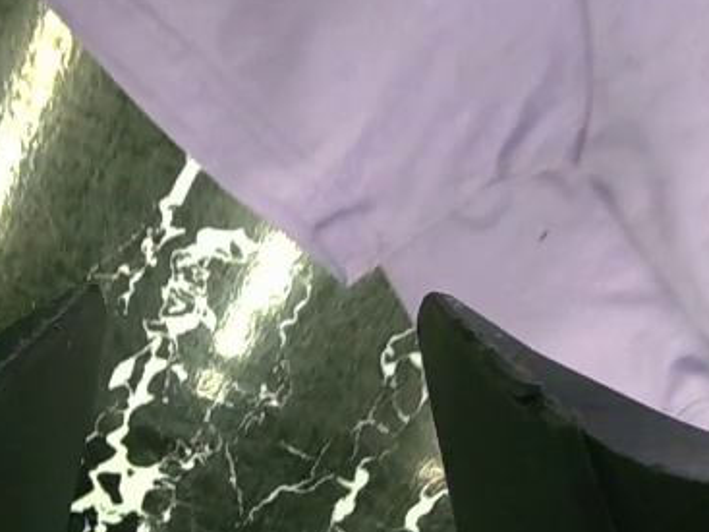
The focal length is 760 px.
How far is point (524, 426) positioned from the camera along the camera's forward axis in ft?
0.314

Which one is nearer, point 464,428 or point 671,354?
point 464,428

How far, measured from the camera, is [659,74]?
25.7 cm

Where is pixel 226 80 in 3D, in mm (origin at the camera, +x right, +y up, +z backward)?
(-45, 66, -260)

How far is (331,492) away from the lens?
337 mm

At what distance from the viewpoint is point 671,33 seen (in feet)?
0.830

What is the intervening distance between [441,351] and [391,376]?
0.592 ft

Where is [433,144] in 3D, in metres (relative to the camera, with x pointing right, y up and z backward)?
(0.028, 0.044, -0.272)

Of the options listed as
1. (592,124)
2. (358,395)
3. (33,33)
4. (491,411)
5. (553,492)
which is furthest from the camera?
(358,395)

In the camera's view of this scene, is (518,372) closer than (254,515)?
Yes

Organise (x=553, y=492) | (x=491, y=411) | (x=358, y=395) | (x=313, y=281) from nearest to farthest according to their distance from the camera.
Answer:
(x=553, y=492), (x=491, y=411), (x=313, y=281), (x=358, y=395)

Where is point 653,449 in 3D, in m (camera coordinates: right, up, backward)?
(0.030, -0.018, -0.080)

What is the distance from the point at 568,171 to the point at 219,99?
137mm

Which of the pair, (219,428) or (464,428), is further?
(219,428)

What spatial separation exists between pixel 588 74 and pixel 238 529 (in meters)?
0.235

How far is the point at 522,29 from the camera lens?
24.8 cm

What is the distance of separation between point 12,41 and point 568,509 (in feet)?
0.776

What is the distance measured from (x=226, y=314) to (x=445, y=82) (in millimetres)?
121

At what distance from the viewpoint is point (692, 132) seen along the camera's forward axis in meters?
0.269

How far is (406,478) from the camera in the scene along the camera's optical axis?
0.340 m

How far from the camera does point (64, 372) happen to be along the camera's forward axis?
118 millimetres

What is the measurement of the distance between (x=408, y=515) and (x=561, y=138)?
180 mm

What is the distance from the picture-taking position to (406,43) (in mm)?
252
